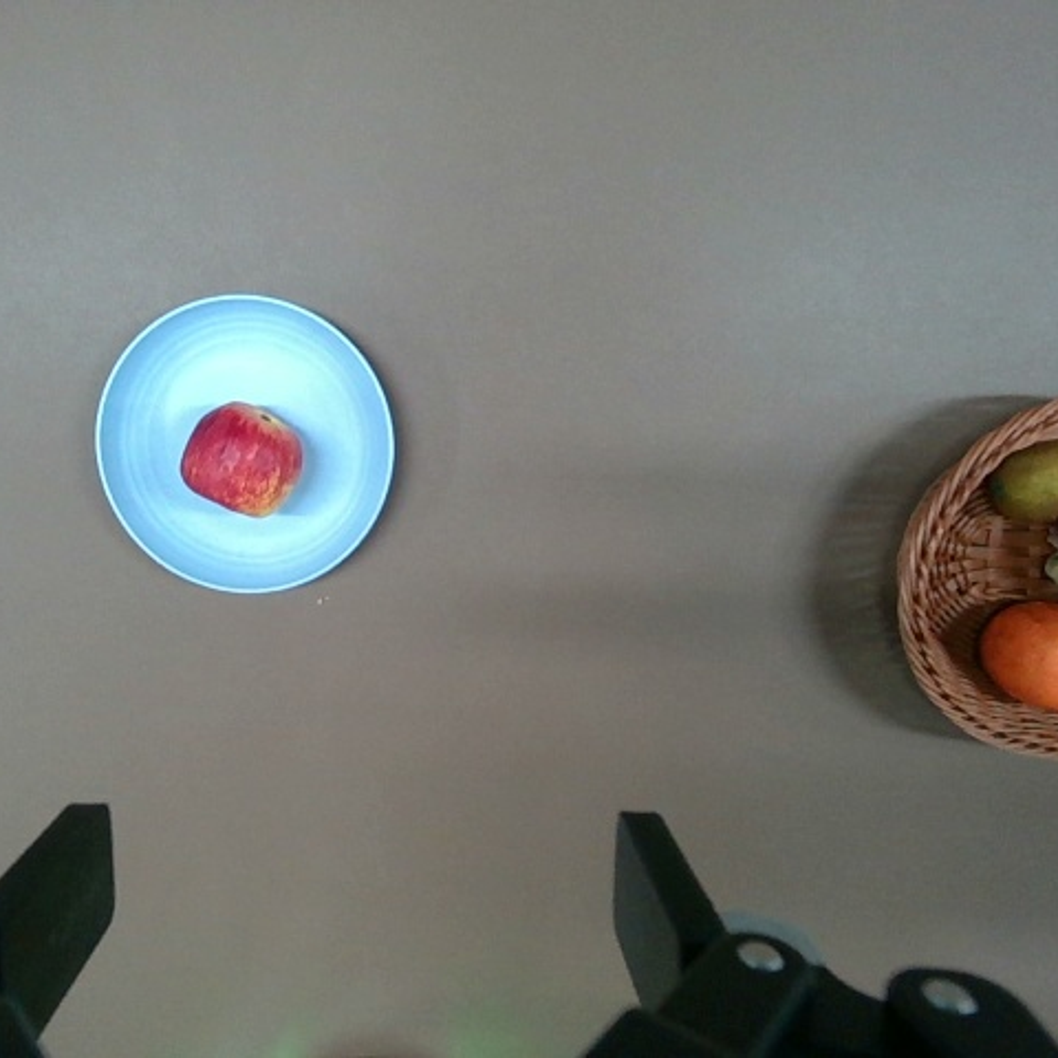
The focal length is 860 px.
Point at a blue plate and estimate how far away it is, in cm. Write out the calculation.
Location: (210, 360)
Edge pixels: (95, 444), (395, 444)
Size in pixels = 395 - 95 = 300 px
True size ~ 20.2 cm
Distance from the camera = focal length * true size / size in pixels = 860 * 20.2 / 300 = 57.9 cm
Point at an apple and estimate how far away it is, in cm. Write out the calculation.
Location: (241, 461)
Edge pixels: (192, 433), (293, 483)
Size in pixels = sqrt((293 - 192)**2 + (483 - 433)**2) = 113 px
True size ~ 6.8 cm
Distance from the camera = focal length * true size / size in pixels = 860 * 6.8 / 113 = 51.8 cm
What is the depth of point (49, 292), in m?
0.57
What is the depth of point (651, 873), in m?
0.13
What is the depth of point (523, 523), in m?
0.60
